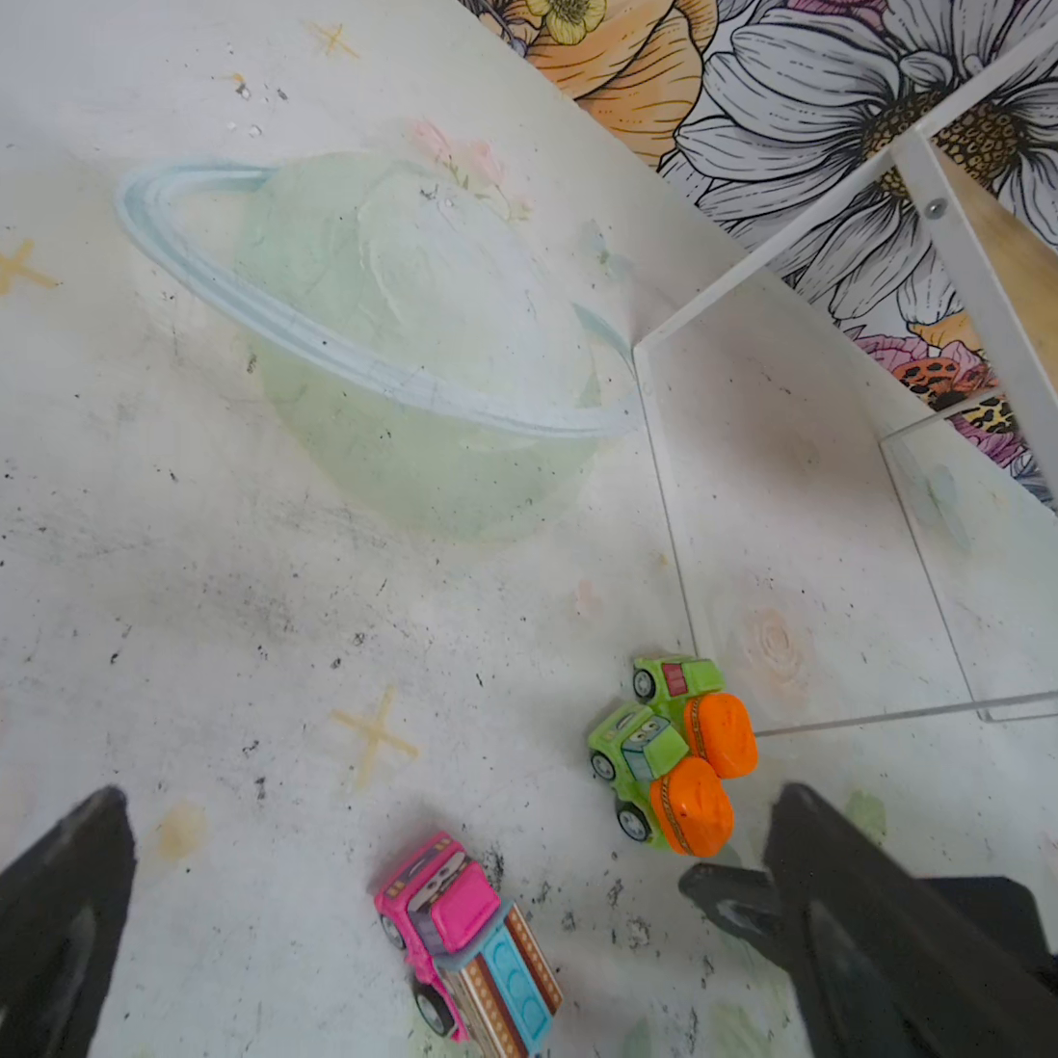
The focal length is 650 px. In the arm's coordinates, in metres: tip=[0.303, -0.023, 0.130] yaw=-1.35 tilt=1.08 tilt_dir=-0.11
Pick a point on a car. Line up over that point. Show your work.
Car: at (488, 995)
Spot straight below the gripper: (228, 846)
Offset right in the image ≈ 0.064 m
Offset up in the image ≈ -0.033 m
Image right, in the arm's axes = (cos(yaw), sin(yaw)) = (cos(-1.35), sin(-1.35)) = (0.219, -0.976)
Image up, in the arm's axes = (-sin(yaw), cos(yaw)) = (0.976, 0.219)
Move = offset right × image right + offset up × image up = 0.064 × (0.219, -0.976) + (-0.033) × (0.976, 0.219) = (-0.018, -0.070) m
New position = tip + move = (0.303, -0.023) + (-0.018, -0.070) = (0.285, -0.093) m
Length of the move = √((-0.018)² + (-0.070)²) = 0.072 m
Lined up to begin with (within 0.02 m)? 0.072 ≥ 0.02, so no
